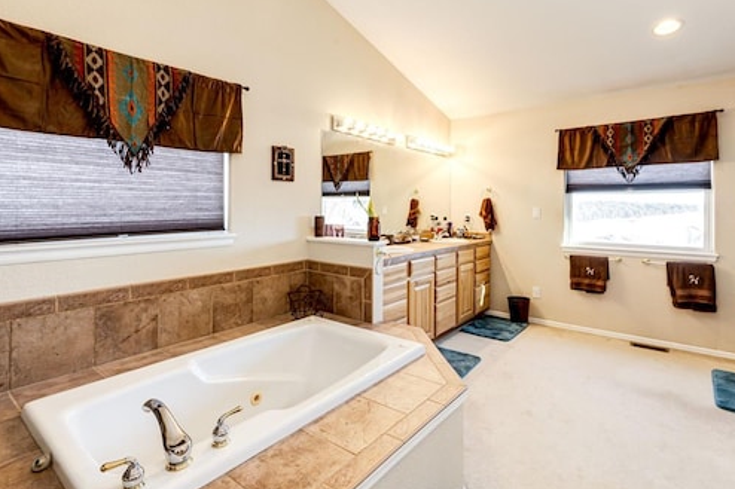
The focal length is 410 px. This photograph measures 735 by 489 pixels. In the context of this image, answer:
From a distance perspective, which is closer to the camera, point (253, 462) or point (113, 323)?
point (253, 462)

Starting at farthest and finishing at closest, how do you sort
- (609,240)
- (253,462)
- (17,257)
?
(609,240)
(17,257)
(253,462)

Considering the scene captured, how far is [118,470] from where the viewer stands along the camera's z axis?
1414mm

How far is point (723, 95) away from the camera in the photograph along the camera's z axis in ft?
10.7

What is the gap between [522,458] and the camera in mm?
2235

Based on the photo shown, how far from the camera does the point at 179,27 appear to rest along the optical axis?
2260 millimetres

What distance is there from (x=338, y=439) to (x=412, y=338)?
1075 mm

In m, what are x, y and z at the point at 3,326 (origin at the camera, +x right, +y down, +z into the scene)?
(-1.56, 0.35, 1.85)

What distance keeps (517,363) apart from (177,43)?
3.28 meters

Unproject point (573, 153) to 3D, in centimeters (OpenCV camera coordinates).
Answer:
(202, -90, 393)

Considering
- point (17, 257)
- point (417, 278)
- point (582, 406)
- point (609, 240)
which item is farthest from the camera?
point (609, 240)

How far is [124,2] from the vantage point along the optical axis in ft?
6.71

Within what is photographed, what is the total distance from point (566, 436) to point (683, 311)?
2.07m

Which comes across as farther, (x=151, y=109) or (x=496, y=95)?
(x=496, y=95)

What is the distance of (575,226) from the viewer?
4.14 m

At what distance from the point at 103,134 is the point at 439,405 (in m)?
1.99

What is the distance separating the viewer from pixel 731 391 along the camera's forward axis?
2849mm

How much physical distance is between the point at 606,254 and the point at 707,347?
107cm

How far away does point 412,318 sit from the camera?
10.9 ft

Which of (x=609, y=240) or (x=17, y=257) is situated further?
(x=609, y=240)

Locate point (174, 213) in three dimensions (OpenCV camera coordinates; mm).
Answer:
(-1093, -185, 2366)

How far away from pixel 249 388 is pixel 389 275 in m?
1.19

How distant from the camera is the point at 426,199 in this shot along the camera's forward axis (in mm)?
4502
